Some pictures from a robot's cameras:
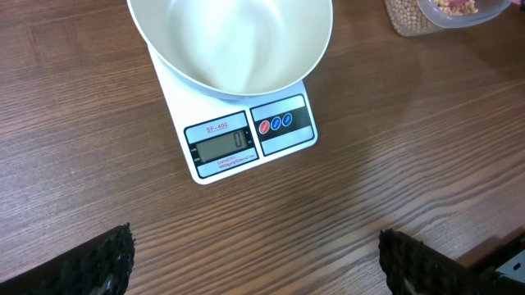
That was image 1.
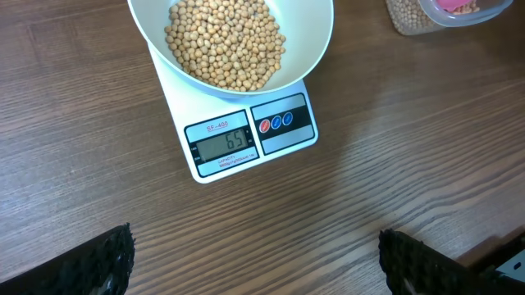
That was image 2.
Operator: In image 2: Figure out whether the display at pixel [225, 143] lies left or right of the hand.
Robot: Left
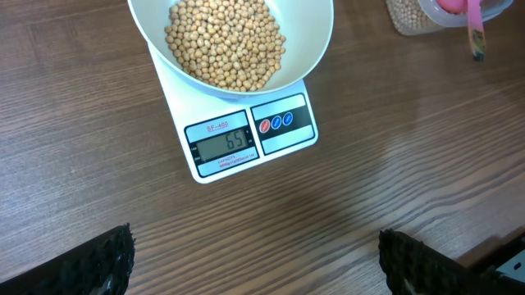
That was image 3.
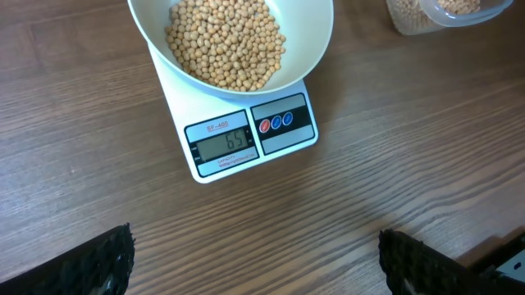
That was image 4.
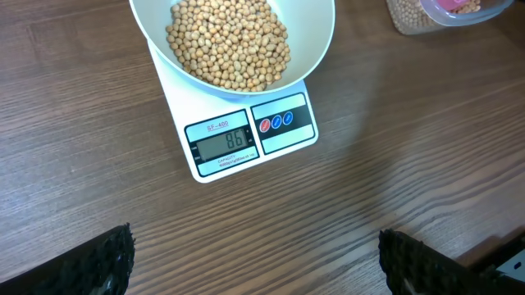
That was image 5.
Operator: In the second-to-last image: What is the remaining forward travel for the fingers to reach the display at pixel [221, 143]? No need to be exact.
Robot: About 7 in
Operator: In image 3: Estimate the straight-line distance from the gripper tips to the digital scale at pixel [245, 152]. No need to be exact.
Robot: About 8 in
